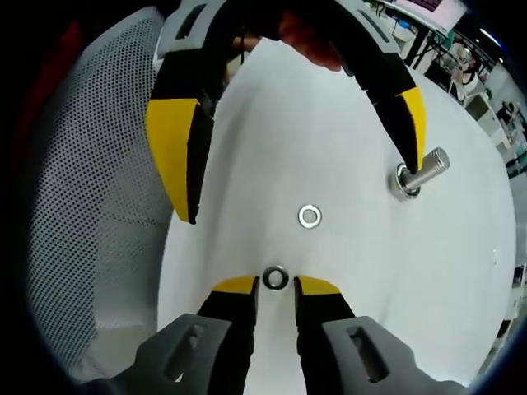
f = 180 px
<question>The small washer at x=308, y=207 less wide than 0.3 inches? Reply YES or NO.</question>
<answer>NO</answer>
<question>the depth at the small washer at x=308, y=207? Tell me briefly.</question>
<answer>Around 5.4 inches.</answer>
